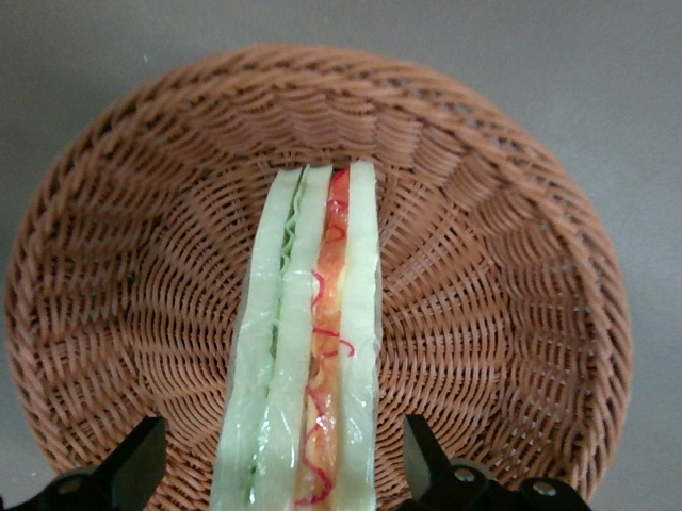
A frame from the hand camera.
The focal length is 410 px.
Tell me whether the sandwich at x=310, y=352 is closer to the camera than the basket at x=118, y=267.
yes
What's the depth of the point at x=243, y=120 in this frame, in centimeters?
approximately 18.3 cm
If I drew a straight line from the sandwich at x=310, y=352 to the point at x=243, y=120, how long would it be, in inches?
approximately 4.3 in
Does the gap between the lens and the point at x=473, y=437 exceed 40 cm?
no
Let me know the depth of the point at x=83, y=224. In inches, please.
approximately 7.6 in
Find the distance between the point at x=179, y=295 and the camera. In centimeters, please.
approximately 22.9 cm
